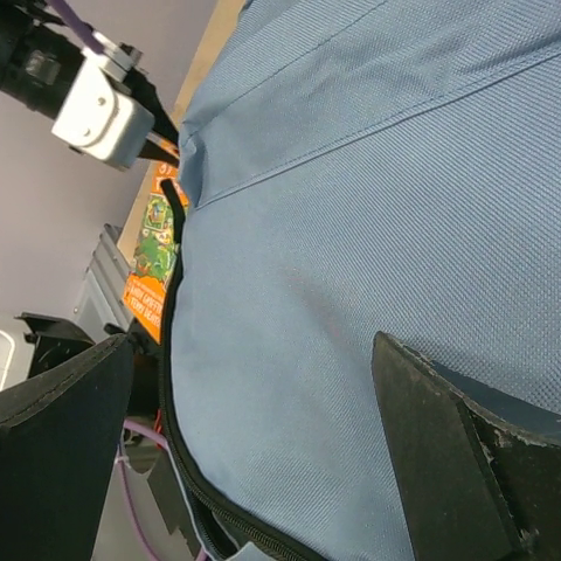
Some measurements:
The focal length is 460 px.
Input: is the black zipper more right than the gripper fingers
Output: No
